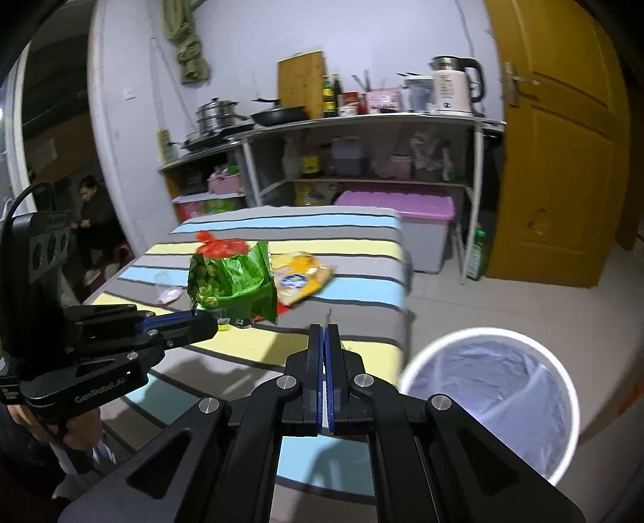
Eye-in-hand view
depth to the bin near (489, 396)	11.4 inches
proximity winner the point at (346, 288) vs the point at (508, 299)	The point at (346, 288)
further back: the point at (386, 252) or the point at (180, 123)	The point at (180, 123)
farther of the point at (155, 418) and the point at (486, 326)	The point at (486, 326)
